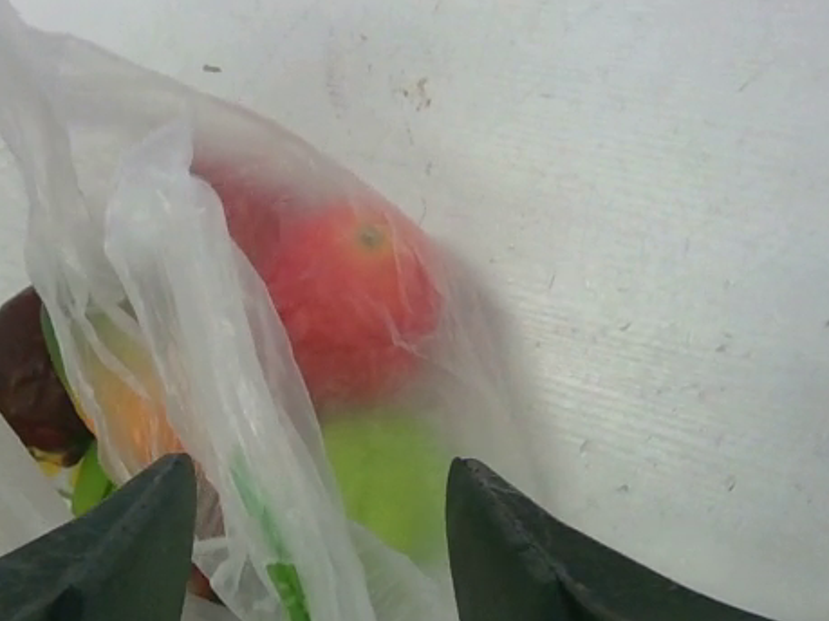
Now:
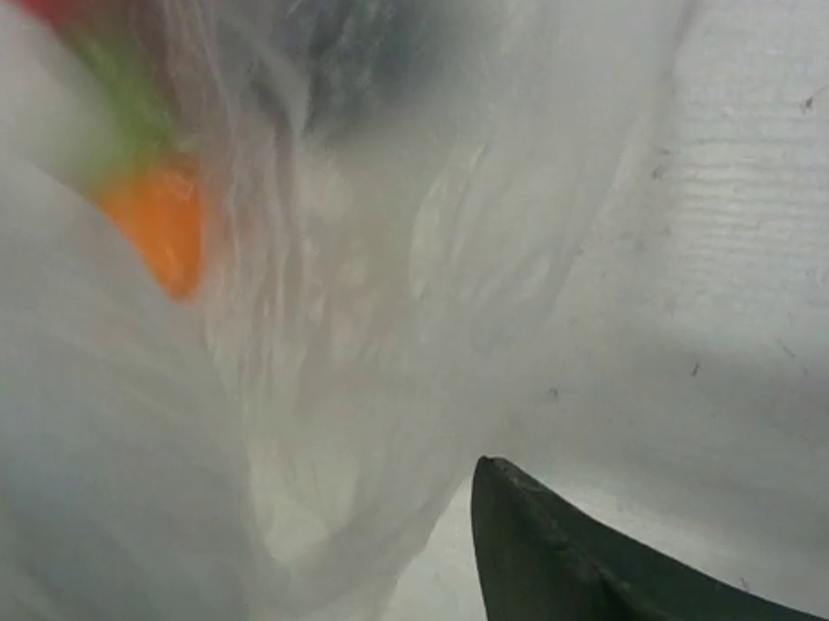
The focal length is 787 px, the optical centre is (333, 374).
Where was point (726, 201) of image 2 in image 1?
[767, 376]
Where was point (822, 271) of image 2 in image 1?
[825, 434]
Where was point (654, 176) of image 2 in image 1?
[720, 350]
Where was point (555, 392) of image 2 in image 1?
[626, 487]
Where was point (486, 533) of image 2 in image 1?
on the gripper
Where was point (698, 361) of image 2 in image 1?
[733, 481]
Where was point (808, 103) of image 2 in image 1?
[828, 324]
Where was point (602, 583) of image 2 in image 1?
on the gripper
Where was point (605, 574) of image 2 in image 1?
on the gripper
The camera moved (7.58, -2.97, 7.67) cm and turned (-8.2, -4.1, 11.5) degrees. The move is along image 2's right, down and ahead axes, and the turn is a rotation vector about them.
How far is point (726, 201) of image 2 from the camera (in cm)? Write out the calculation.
Match in image 1: (767, 376)
Lens distortion: small
Corrected for the turn = (767, 376) rotated by (8.2, 4.1, -11.5) degrees = (832, 162)
Shift in x = 832 - 726 = 106 px
Pixels from centre = 832 - 333 = 499 px
Depth = (focal length × move right - pixels from centre × move ahead) / shift = (787 × 7.58 - 499 × 7.67) / 106 = (5965.46 - 3827.33) / 106 = 2138.13 / 106 = 20.2 cm
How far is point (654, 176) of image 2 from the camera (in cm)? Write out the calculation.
Match in image 1: (720, 350)
Lens distortion: small
Corrected for the turn = (720, 350) rotated by (8.2, 4.1, -11.5) degrees = (777, 145)
Shift in x = 777 - 654 = 123 px
Pixels from centre = 777 - 333 = 444 px
Depth = (focal length × move right - pixels from centre × move ahead) / shift = (787 × 7.58 - 444 × 7.67) / 123 = (5965.46 - 3405.48) / 123 = 2559.98 / 123 = 20.8 cm
